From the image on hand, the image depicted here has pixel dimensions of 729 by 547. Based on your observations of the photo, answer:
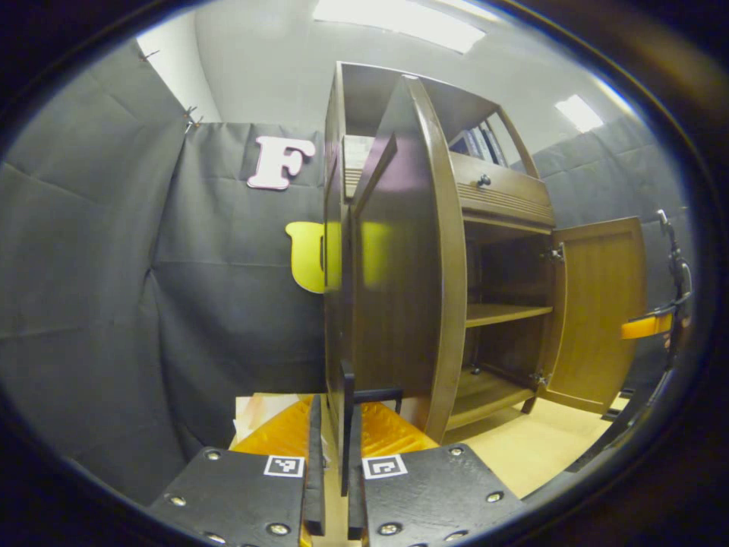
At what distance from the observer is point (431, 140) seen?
0.123m

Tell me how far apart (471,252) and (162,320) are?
1.118 metres

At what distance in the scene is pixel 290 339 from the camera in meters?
0.841

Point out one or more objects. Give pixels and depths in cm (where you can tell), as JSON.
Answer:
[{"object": "thin black handle", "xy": [347, 410]}, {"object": "cabinet", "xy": [500, 205], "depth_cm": 36.2}]

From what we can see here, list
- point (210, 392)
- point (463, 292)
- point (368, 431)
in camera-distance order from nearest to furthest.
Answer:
point (368, 431) < point (463, 292) < point (210, 392)

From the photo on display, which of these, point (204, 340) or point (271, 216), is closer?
point (204, 340)

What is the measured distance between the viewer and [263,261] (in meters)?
0.845

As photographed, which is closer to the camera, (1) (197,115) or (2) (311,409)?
(2) (311,409)

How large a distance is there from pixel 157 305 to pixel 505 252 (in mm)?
1182

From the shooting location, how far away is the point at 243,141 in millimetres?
842

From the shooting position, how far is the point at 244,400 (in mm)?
516

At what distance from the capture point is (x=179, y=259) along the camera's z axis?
676 millimetres

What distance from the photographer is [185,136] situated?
0.700 meters

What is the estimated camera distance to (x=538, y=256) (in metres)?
0.535

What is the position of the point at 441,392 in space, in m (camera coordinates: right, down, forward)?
(0.043, 0.070, 0.110)

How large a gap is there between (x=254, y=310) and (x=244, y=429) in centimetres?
50.8

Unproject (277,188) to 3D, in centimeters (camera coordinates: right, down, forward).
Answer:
(-35.3, -41.0, 91.0)

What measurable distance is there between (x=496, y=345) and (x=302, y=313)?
0.711m
